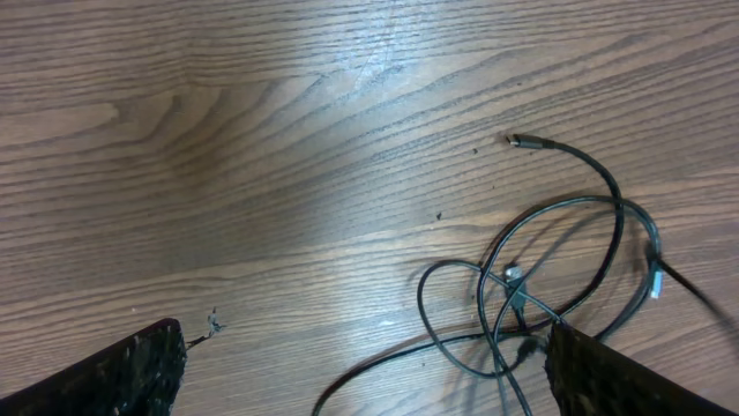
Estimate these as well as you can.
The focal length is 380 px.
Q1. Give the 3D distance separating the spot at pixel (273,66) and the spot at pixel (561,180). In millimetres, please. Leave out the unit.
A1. 236

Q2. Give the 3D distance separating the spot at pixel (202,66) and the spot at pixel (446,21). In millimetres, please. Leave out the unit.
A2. 162

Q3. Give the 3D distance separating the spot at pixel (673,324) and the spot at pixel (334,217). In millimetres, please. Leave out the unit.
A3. 360

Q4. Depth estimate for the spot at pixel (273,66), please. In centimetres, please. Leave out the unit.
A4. 24.3

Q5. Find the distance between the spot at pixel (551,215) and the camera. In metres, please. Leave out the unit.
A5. 0.311

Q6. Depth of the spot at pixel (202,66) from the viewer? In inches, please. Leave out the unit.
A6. 9.3

